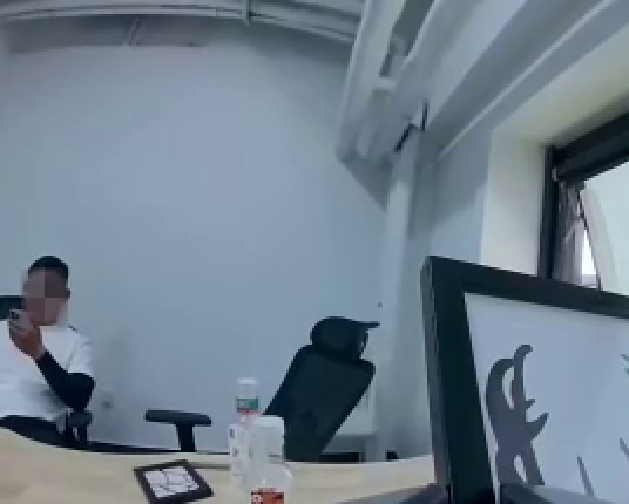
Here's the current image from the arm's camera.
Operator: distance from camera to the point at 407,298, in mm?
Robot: 1902 millimetres
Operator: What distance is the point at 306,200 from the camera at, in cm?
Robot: 233.0 centimetres
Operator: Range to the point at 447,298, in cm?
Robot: 13.0 centimetres
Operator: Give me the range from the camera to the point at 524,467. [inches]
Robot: 3.6 inches
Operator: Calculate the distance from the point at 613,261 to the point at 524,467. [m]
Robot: 1.383 metres
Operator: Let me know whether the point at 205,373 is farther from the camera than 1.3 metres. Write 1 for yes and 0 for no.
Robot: 1
